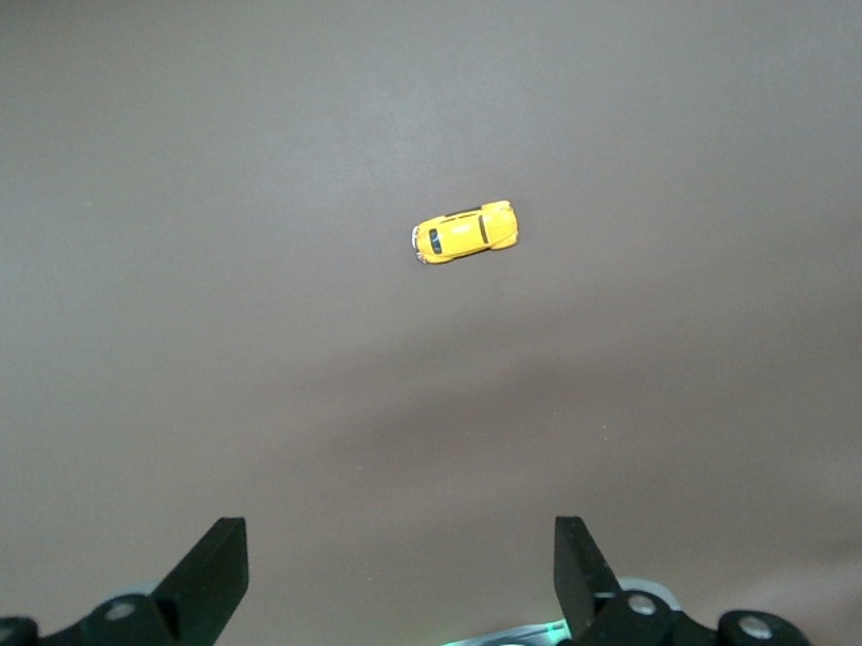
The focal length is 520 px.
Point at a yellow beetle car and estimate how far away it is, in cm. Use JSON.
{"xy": [445, 238], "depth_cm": 52.9}
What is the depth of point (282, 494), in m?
0.622
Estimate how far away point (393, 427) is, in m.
0.605
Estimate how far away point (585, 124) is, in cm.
53.5
